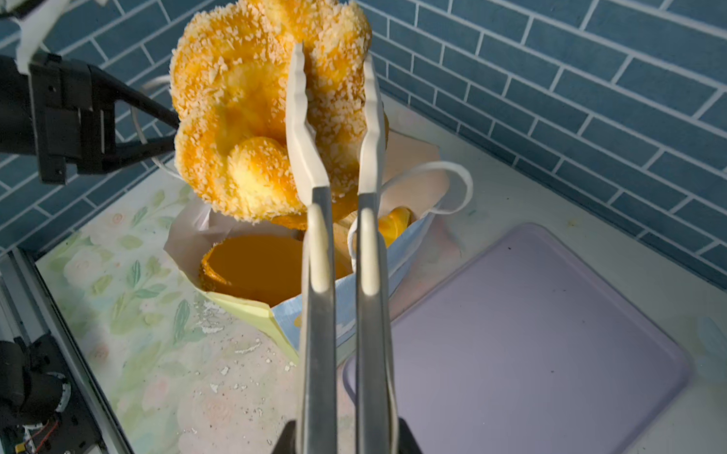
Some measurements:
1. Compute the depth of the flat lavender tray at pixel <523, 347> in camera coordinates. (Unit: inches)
18.0 in
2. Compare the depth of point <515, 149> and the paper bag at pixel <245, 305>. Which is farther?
point <515, 149>
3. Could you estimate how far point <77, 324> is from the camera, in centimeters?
49.8 cm
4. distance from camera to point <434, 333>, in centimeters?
47.0 cm
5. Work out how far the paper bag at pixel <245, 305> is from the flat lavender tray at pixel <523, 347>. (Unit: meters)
0.392 m
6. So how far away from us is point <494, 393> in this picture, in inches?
16.9 in
